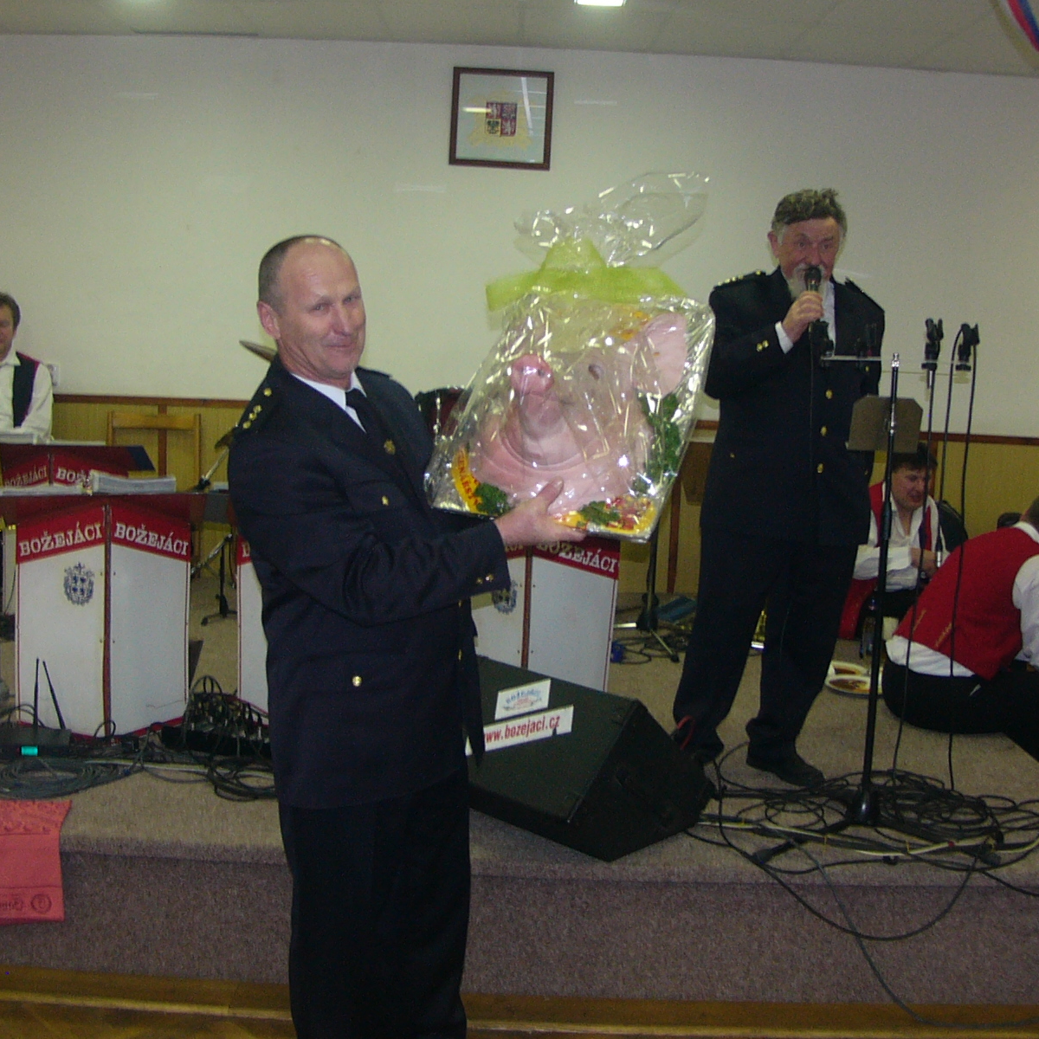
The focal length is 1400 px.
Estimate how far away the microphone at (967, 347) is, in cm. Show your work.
Opposite edges: (969, 323), (966, 371)
Actual span across the view ≈ 12.8 cm
Span in pixels = sqrt((969 - 966)^2 + (371 - 323)^2) = 48 px
Depth = focal length * actual span / span in pixels = 1400 * 12.8 / 48 = 373.3 cm
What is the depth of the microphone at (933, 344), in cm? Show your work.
Opposite edges: (936, 319), (932, 371)
Actual span across the view ≈ 13.9 cm
Span in pixels = sqrt((936 - 932)^2 + (371 - 319)^2) = 52 px
Depth = focal length * actual span / span in pixels = 1400 * 13.9 / 52 = 374.2 cm
